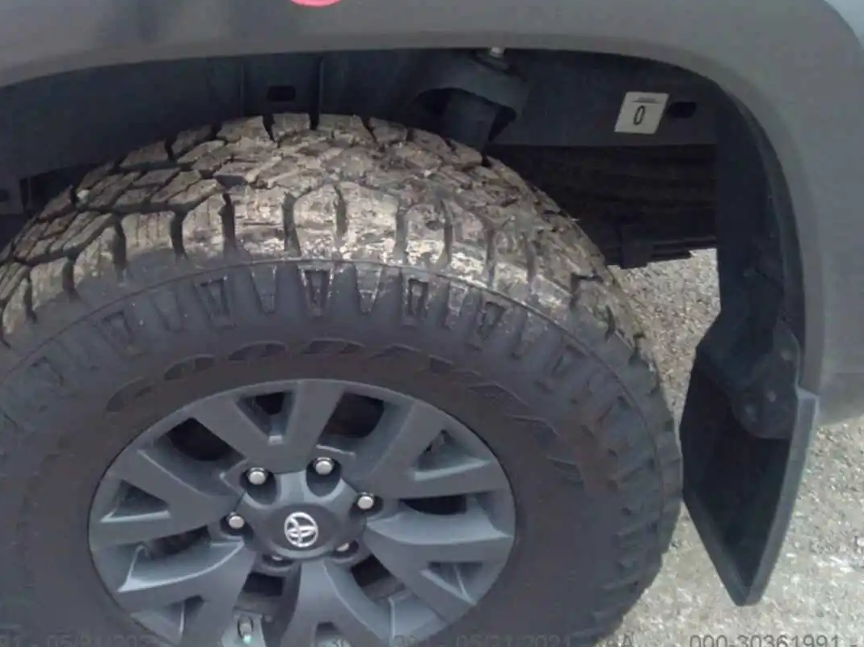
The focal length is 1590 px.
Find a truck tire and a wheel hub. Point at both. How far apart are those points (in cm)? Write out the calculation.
Truck tire: pixel (297, 439), depth ≈ 157.2 cm
Wheel hub: pixel (302, 524), depth ≈ 164.4 cm
Offset in the image plane ≈ 9.3 cm
Depth offset = 164.4 - 157.2 = 7.2 cm
Straight-line distance = √(offset in the image plane² + depth offset²) = √(9.3² + 7.2²) = 11.8 cm
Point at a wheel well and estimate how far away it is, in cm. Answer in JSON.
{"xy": [406, 87], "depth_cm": 156.8}
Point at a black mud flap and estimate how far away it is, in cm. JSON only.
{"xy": [749, 374], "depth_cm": 162.5}
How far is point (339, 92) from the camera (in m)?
1.585
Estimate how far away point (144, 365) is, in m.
1.500
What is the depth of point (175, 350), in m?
1.488
